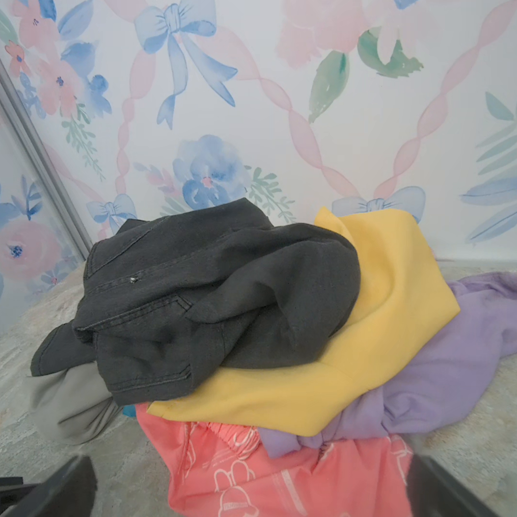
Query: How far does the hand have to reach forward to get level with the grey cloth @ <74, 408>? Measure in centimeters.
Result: 21.5 cm
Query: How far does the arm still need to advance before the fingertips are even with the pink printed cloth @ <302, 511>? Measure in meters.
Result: 0.098 m
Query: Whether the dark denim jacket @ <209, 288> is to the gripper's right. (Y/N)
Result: N
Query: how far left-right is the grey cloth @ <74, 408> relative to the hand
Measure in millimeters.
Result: left 198 mm
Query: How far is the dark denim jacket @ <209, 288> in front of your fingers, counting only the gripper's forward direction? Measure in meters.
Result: 0.243 m
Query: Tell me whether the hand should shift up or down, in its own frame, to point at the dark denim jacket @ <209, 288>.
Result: down
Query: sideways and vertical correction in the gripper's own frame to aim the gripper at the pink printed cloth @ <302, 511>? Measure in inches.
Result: right 1.7 in, down 7.2 in
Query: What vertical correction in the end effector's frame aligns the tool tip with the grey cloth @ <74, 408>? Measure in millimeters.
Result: down 194 mm
